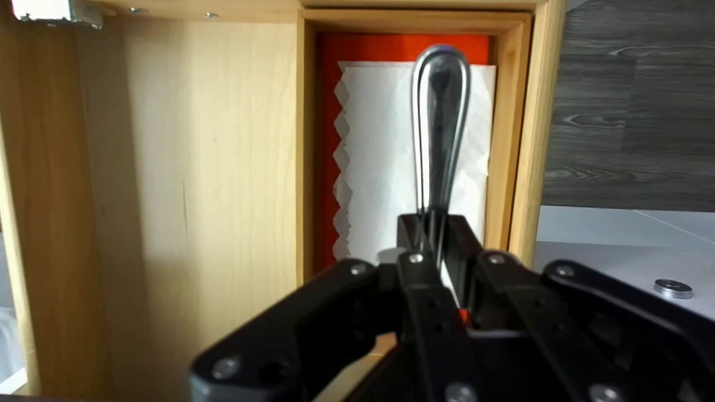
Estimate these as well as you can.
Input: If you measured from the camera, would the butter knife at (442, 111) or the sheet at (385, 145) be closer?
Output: The butter knife is closer to the camera.
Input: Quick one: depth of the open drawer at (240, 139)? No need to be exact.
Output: 35cm or so.
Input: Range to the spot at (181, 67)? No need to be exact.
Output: Roughly 34cm.
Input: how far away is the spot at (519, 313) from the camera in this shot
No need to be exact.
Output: Looks like 10cm.
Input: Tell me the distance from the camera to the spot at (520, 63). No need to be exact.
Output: The camera is 27cm from the spot at (520, 63).
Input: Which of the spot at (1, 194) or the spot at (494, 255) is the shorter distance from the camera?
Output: The spot at (494, 255) is nearer.
